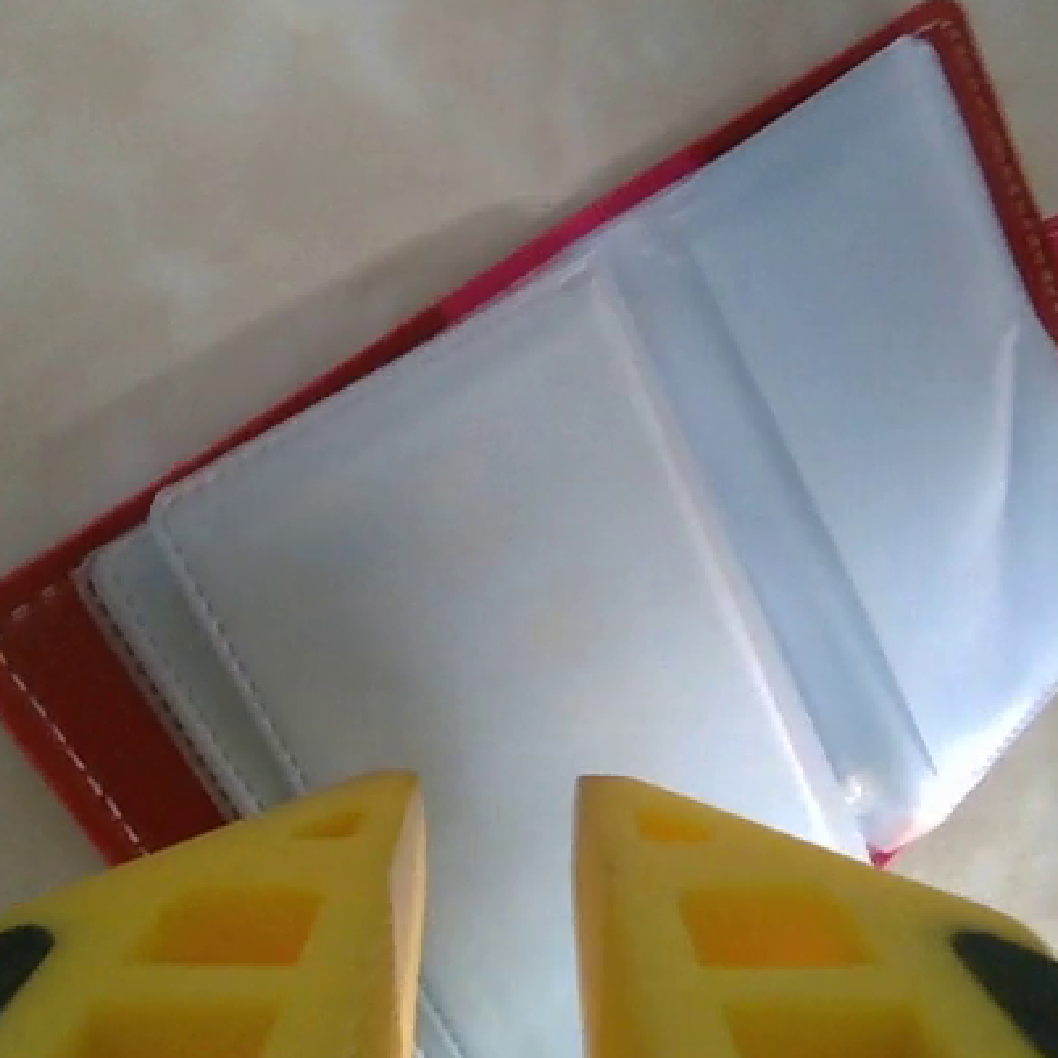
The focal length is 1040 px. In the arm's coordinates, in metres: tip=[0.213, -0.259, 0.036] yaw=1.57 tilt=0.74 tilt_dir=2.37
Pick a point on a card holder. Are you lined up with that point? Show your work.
Card holder: at (719, 493)
Going straight down, the gripper lands at: (431, 791)
Error right in the image ~ 0.038 m
Error up in the image ~ 0.030 m
Image right, in the arm's axes = (cos(yaw), sin(yaw)) = (cos(1.57), sin(1.57)) = (0.001, 1.000)
Image up, in the arm's axes = (-sin(yaw), cos(yaw)) = (-1.000, 0.001)
Move = error right * image right + error up * image up = 0.038 * (0.001, 1.000) + 0.030 * (-1.000, 0.001) = (-0.030, 0.038) m
New position = tip + move = (0.213, -0.259) + (-0.030, 0.038) = (0.183, -0.221) m
Length of the move = sqrt((-0.030)**2 + 0.038**2) = 0.048 m
Lined up (within 0.02 m)? 0.048 >= 0.02, so no
